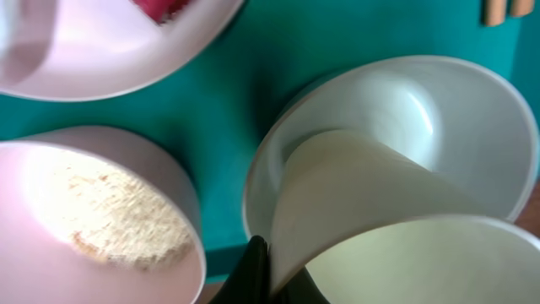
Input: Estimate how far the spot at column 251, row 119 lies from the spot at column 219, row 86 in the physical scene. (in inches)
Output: approx. 0.9 in
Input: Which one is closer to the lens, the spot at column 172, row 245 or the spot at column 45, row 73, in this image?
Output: the spot at column 45, row 73
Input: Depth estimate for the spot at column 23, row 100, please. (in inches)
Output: approx. 5.4 in
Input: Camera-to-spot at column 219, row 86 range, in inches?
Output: approx. 5.4 in
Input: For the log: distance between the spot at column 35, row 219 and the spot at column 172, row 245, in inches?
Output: approx. 3.1 in
